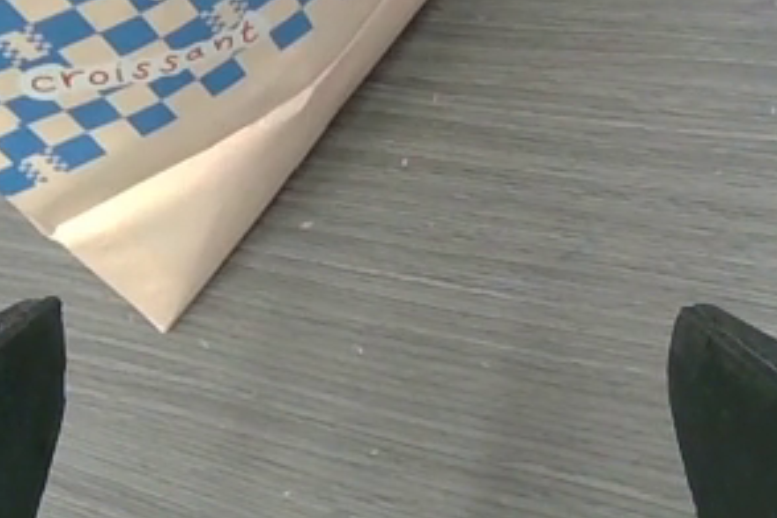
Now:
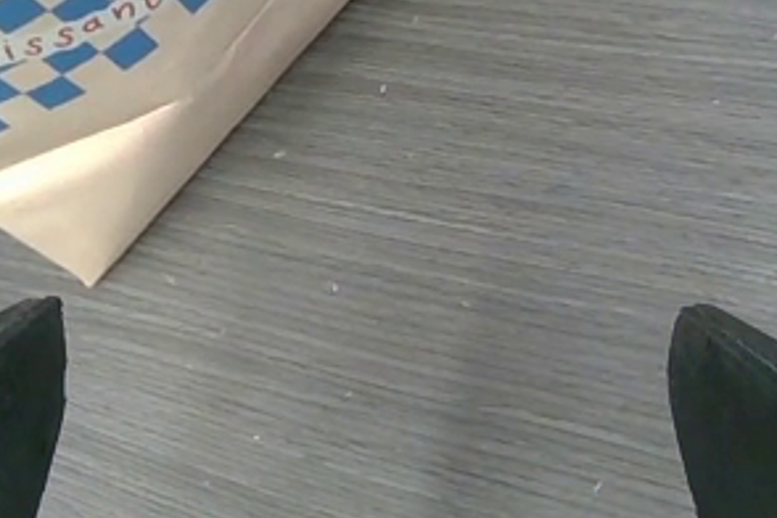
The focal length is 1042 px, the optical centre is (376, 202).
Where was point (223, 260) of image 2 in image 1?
[255, 324]
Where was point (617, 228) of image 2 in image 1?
[627, 292]
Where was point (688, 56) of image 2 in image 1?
[691, 130]
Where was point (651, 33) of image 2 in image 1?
[656, 108]
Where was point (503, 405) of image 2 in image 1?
[521, 461]
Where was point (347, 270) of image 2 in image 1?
[372, 334]
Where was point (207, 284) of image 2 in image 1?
[240, 347]
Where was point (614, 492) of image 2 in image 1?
out of view
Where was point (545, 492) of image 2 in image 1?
out of view
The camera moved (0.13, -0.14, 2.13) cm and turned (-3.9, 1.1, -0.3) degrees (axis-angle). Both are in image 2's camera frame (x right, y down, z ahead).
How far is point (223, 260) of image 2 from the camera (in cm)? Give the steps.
Same point in image 1: (255, 324)
Lens distortion: small
Without the rotation = (255, 324) rotated by (3.9, -1.1, 0.3) degrees = (235, 252)
Parallax in x = 235 - 223 = 12 px
Pixels from centre = 235 - 376 = -141 px
Depth = (focal length × move right - pixels from centre × move ahead) / parallax = (1042 × 0.13 - (-141) × 2.13) / 12 = (135.46 - (-300.33)) / 12 = 435.79 / 12 = 36.3 cm
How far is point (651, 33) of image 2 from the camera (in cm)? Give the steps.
Same point in image 1: (656, 108)
Lens distortion: small
Without the rotation = (656, 108) rotated by (3.9, -1.1, 0.3) degrees = (638, 38)
Parallax in x = 638 - 651 = -13 px
Pixels from centre = 638 - 376 = 262 px
Depth = (focal length × move right - pixels from centre × move ahead) / parallax = (1042 × 0.13 - 262 × 2.13) / (-13) = (135.46 - 558.06) / (-13) = -422.6 / (-13) = 32.5 cm
